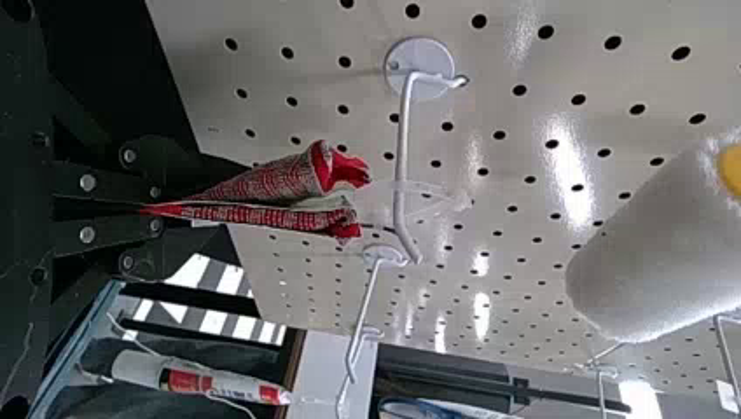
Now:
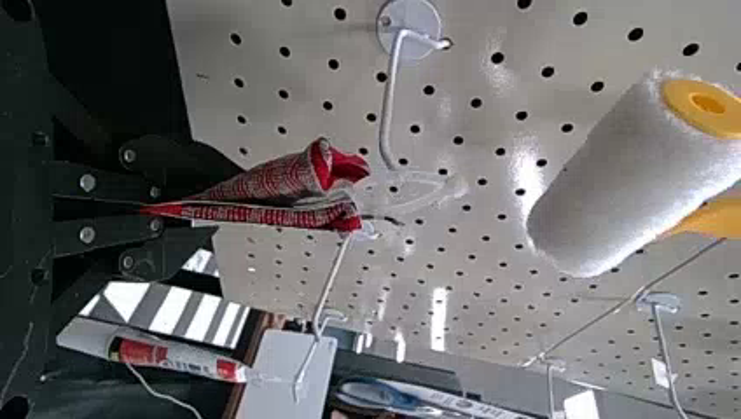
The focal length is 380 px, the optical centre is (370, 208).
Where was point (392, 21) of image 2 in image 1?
[400, 65]
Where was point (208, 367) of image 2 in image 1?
[252, 393]
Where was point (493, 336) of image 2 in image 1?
[536, 345]
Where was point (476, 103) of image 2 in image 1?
[499, 135]
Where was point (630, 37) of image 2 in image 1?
[673, 57]
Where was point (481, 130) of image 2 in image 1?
[507, 160]
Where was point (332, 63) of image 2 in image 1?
[342, 109]
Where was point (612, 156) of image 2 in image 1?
[660, 235]
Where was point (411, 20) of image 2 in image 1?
[421, 62]
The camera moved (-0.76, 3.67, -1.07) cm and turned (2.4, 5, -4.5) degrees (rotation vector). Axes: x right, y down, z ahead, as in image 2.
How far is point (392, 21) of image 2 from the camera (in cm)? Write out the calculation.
Match in image 1: (400, 65)
Lens distortion: small
Without the rotation = (400, 65) rotated by (-2.4, -5, 4.5) degrees = (377, 85)
Parallax in y = 85 - 21 = 64 px
Pixels from centre = 85 - 208 = -123 px
Depth = (focal length · move down - pixels from centre · move ahead) / parallax = (380 · 3.67 - (-123) · (-1.07)) / 64 = (1394.6 - 131.61) / 64 = 1262.99 / 64 = 19.7 cm
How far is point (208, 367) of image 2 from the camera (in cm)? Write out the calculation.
Match in image 1: (252, 393)
Lens distortion: small
Without the rotation = (252, 393) rotated by (-2.4, -5, 4.5) degrees = (196, 408)
Parallax in y = 408 - 367 = 41 px
Pixels from centre = 408 - 208 = 200 px
Depth = (focal length · move down - pixels from centre · move ahead) / parallax = (380 · 3.67 - 200 · (-1.07)) / 41 = (1394.6 - (-214)) / 41 = 1608.6 / 41 = 39.2 cm
